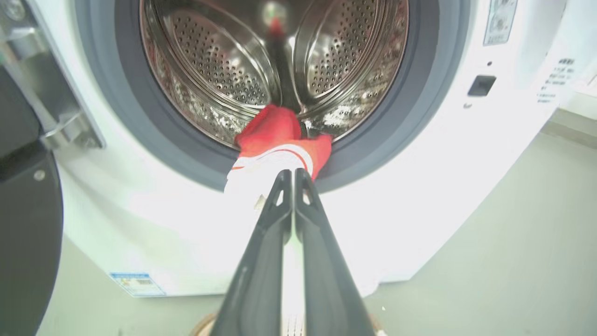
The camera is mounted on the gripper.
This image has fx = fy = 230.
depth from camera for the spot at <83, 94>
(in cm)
20.9 centimeters.

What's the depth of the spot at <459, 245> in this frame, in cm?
63.3 centimeters.

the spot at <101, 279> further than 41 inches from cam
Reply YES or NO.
NO.

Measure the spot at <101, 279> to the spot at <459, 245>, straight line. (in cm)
90.6 centimeters.

